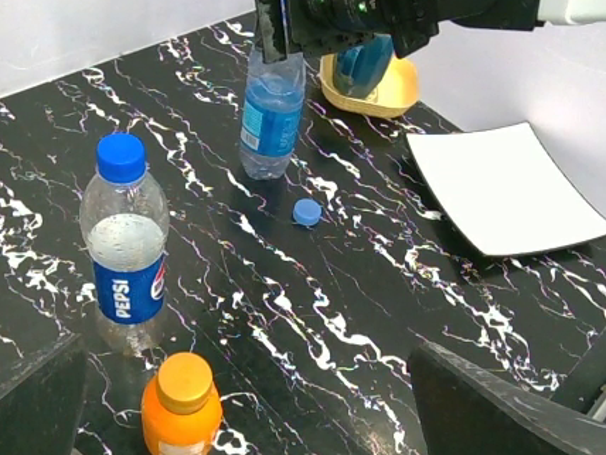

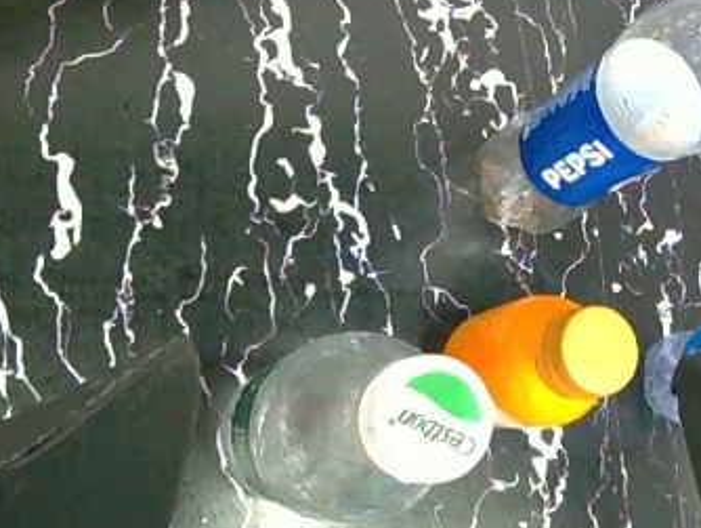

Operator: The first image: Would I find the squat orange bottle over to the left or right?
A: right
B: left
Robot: B
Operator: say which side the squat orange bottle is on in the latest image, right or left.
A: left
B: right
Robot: B
